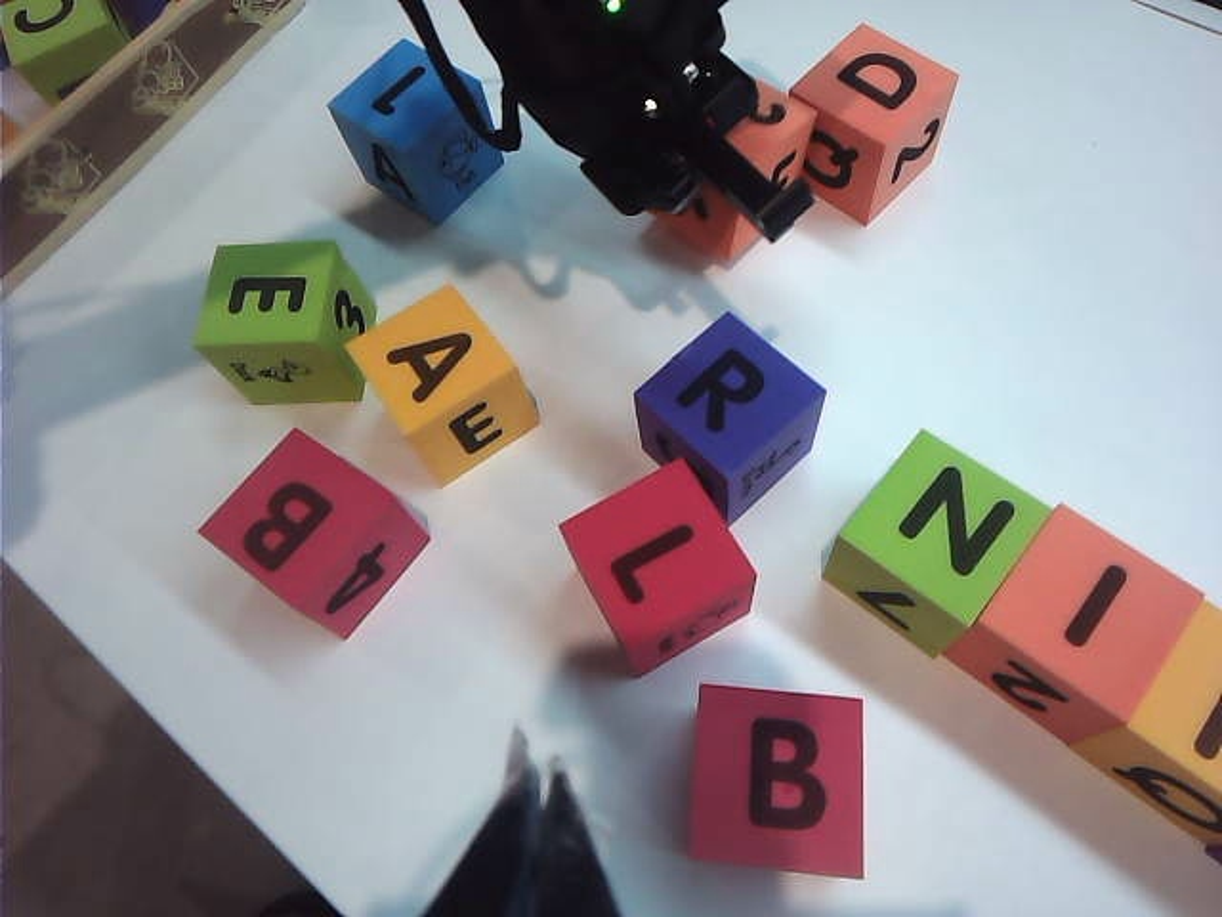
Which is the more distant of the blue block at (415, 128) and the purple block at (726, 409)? blue block
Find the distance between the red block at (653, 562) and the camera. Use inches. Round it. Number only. 12
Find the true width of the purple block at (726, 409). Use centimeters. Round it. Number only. 7
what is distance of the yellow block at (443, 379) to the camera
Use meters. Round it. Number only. 0.33
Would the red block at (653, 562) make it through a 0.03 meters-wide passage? No
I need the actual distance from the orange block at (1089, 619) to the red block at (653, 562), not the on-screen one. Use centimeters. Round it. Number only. 14
